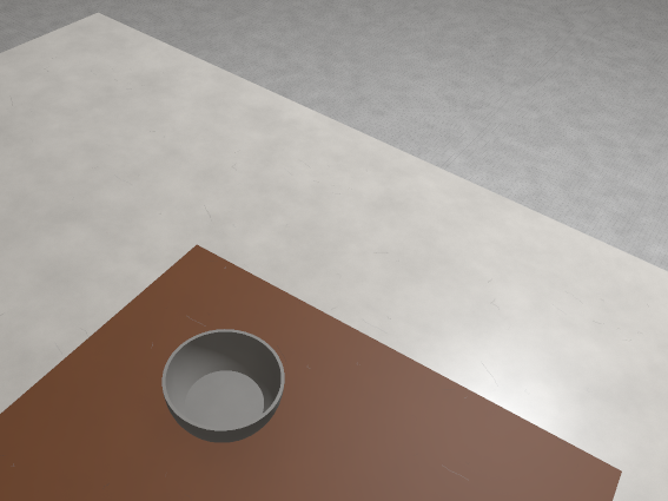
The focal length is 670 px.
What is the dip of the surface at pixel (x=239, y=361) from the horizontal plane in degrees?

60

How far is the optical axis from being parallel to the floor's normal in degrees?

46

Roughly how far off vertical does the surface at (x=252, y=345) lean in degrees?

8

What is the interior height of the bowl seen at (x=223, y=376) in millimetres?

38

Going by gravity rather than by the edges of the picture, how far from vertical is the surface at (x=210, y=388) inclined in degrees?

90

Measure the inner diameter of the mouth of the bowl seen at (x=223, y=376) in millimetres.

92

